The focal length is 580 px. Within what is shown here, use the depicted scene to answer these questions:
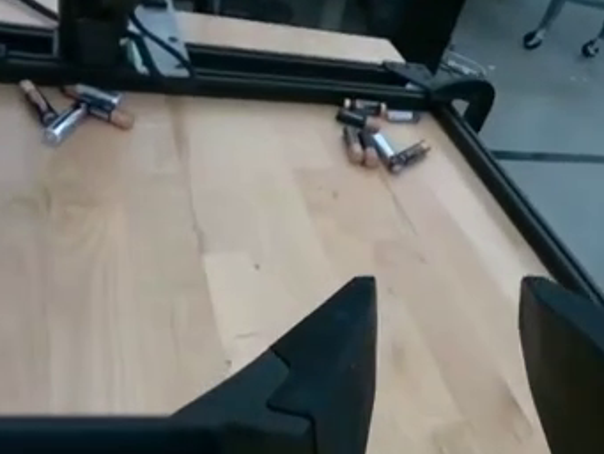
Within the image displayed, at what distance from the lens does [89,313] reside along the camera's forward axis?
0.37 meters

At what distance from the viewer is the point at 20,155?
463 millimetres

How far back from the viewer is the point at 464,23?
11.629 ft

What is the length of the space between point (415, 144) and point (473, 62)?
9.026 ft

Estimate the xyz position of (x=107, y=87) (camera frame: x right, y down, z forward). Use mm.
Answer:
(-174, -127, 548)

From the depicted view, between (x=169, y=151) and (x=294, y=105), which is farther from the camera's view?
(x=294, y=105)

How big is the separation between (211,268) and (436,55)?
7.840ft

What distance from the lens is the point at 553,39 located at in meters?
3.77

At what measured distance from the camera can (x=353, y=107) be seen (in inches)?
24.19

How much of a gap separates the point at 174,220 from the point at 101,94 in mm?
154

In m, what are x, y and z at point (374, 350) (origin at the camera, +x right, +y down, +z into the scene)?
(0.013, 0.021, 0.098)

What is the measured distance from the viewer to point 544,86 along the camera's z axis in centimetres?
309.5

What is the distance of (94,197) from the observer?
0.45 metres

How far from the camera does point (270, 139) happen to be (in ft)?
1.82

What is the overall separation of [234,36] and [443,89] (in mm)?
254

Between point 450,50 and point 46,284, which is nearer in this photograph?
point 46,284

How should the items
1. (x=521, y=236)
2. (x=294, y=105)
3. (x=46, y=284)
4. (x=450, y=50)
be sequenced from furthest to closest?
(x=450, y=50)
(x=294, y=105)
(x=521, y=236)
(x=46, y=284)

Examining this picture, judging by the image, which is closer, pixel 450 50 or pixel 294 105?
pixel 294 105

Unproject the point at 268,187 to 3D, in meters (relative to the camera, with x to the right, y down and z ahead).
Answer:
(-0.027, -0.035, 0.502)

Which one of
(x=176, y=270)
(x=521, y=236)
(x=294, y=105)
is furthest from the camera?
(x=294, y=105)

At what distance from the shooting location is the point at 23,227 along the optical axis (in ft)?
1.35

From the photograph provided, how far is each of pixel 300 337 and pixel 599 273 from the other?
2131mm

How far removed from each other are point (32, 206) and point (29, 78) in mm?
155
